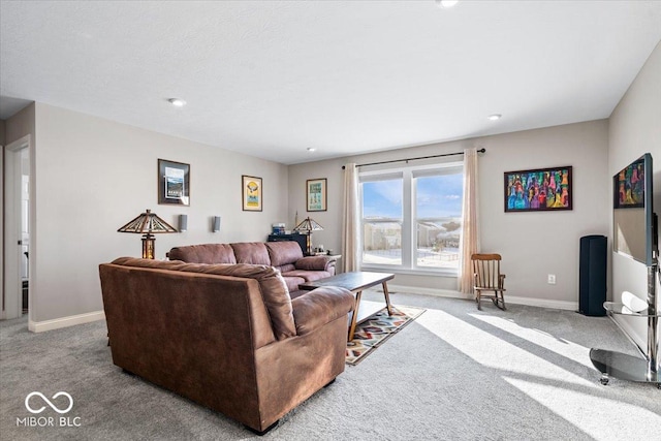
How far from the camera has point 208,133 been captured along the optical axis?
4.79 m

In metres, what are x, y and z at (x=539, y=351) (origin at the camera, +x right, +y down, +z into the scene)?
(1.81, 1.13, 2.88)

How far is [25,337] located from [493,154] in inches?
241

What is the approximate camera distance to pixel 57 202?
3.67 metres

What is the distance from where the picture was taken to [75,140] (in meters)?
3.84

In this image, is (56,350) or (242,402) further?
(56,350)

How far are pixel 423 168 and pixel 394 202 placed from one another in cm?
79

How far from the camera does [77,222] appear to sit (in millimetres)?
3836

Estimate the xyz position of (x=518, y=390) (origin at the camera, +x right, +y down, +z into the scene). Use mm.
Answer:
(1252, 1132, 2213)

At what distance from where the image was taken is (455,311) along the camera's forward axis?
4.28 metres

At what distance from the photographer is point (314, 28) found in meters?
2.29

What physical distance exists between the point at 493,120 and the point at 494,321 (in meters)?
2.48

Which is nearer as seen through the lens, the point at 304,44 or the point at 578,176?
the point at 304,44

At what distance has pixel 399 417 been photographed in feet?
6.30

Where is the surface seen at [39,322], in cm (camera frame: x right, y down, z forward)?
(-311, 109, 356)

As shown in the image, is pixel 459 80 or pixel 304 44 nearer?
pixel 304 44

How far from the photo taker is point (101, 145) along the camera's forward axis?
13.4 feet

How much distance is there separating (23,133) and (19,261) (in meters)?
1.67

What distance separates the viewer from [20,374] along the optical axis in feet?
8.28

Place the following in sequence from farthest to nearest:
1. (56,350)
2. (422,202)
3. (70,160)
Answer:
1. (422,202)
2. (70,160)
3. (56,350)

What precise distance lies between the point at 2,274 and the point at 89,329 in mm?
1594

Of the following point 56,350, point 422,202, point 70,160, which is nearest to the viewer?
point 56,350

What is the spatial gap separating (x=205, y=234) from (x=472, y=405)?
4.43 metres
